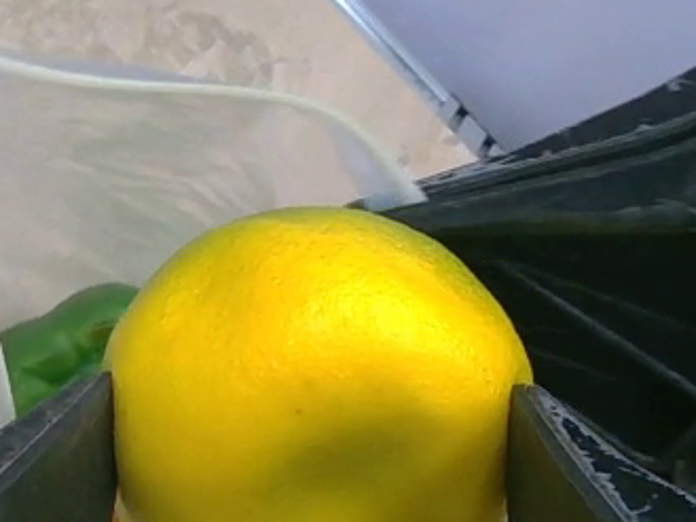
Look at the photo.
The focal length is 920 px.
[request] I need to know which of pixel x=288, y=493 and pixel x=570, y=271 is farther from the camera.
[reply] pixel x=570, y=271
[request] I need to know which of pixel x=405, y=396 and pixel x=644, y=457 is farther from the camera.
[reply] pixel x=644, y=457
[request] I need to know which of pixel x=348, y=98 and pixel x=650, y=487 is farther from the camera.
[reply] pixel x=348, y=98
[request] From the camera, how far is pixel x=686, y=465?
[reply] 17.3 cm
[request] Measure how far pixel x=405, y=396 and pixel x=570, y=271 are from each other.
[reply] 5.2 cm
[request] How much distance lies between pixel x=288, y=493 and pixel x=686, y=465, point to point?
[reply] 8.2 cm
